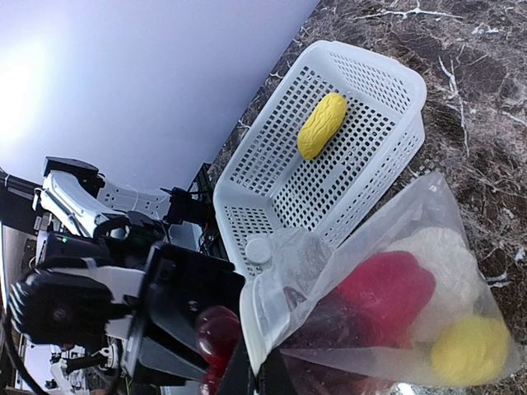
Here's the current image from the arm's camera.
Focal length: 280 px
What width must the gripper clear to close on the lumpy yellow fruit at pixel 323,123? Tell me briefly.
Maybe 2.0 inches.
